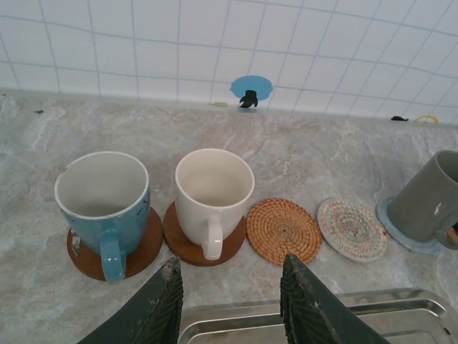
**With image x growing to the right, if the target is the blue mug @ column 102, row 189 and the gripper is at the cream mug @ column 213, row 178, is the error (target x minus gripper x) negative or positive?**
negative

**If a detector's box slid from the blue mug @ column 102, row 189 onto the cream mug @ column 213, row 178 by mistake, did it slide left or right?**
right

